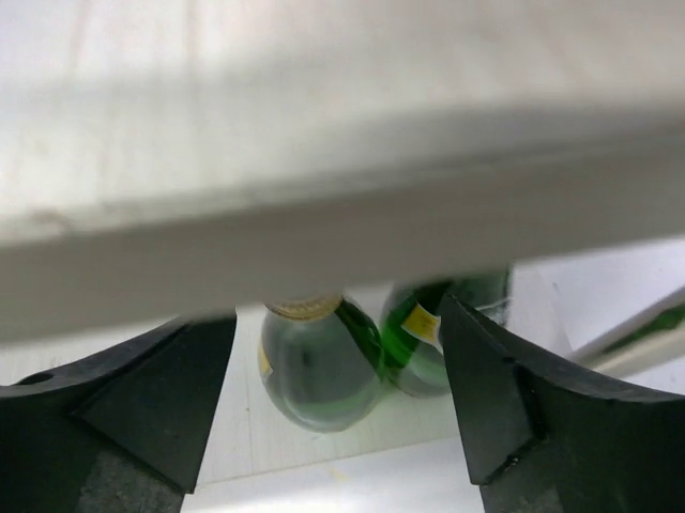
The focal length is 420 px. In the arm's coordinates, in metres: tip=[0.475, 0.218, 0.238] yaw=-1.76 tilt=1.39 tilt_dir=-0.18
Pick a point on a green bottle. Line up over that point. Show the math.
Green bottle: at (322, 363)
Spot straight below the gripper: (342, 336)
Error right in the picture ≈ -0.010 m
Error up in the picture ≈ -0.008 m
Picture right, in the arm's axes = (cos(yaw), sin(yaw)) = (cos(-1.76), sin(-1.76)) = (-0.188, -0.982)
Picture up, in the arm's axes = (-sin(yaw), cos(yaw)) = (0.982, -0.188)
Move = error right · picture right + error up · picture up = -0.010 · (-0.188, -0.982) + (-0.008) · (0.982, -0.188) = (-0.006, 0.011) m
Goal = tip + move = (0.475, 0.218) + (-0.006, 0.011) = (0.469, 0.229) m
Distance to move = √((-0.006)² + 0.011²) = 0.013 m
Lined up before the move (within 0.02 m)? 0.013 < 0.02, so yes
